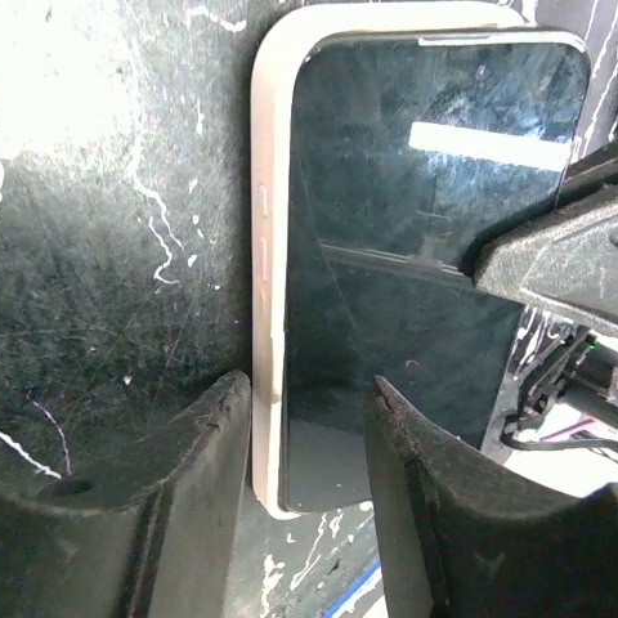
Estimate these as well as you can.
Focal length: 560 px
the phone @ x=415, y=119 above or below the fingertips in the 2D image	Above.
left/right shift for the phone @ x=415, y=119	Right: 2.4 centimetres.
